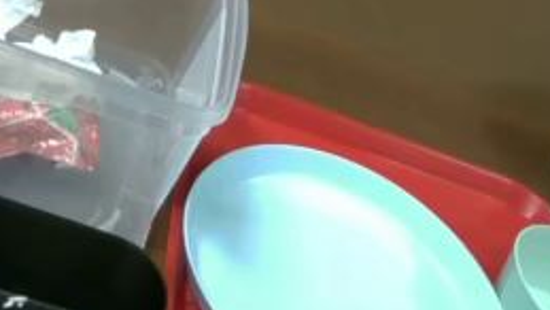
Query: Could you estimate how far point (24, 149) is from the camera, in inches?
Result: 10.1
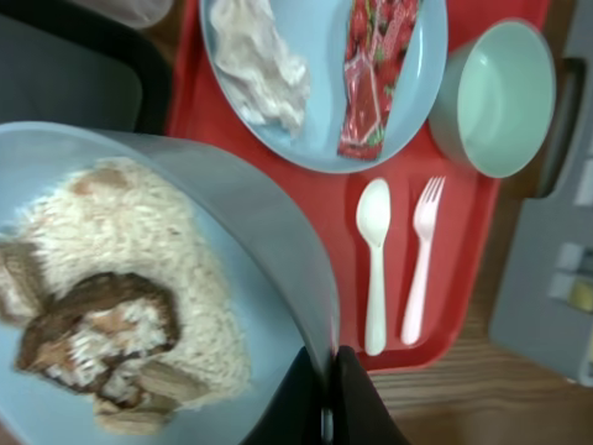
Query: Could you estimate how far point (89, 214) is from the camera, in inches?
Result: 4.6
